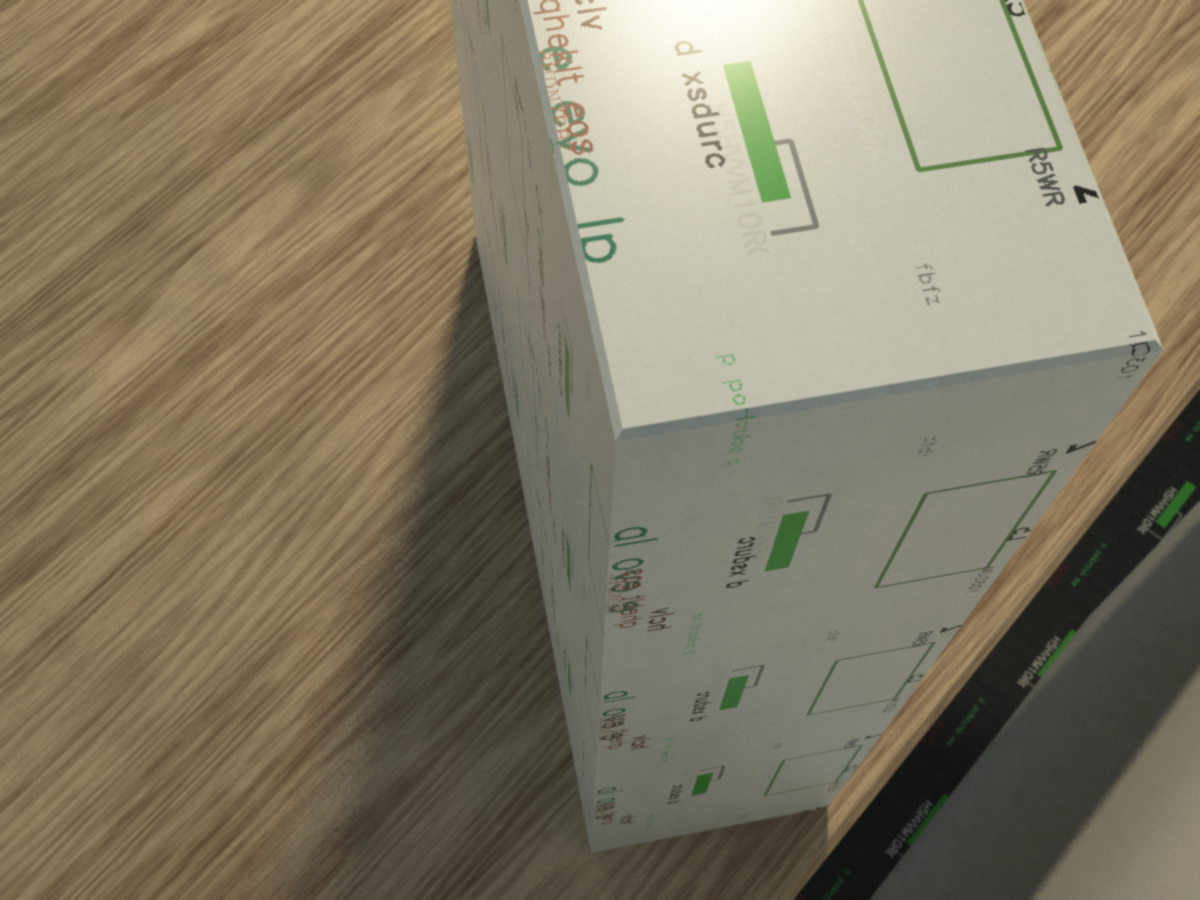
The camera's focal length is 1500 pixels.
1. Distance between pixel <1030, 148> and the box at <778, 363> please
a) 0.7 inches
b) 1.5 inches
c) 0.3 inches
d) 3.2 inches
b) 1.5 inches
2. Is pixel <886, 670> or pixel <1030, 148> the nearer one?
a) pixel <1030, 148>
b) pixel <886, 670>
a) pixel <1030, 148>
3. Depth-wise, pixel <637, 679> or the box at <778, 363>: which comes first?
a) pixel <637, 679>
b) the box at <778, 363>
b) the box at <778, 363>
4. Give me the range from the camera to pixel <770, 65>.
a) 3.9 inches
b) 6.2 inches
b) 6.2 inches
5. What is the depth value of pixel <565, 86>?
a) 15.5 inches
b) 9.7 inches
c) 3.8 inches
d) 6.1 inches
d) 6.1 inches
